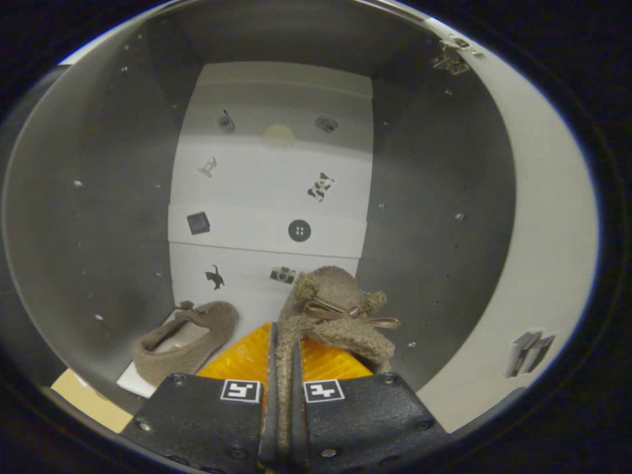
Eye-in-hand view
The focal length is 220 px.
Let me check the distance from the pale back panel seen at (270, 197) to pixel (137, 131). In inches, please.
~9.4in.

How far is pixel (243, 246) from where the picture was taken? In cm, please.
~33.9cm.

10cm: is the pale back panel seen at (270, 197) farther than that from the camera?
Yes.

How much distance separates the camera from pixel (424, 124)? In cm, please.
~20.9cm.

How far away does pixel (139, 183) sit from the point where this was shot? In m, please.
~0.211m.

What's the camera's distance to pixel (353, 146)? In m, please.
~0.358m.

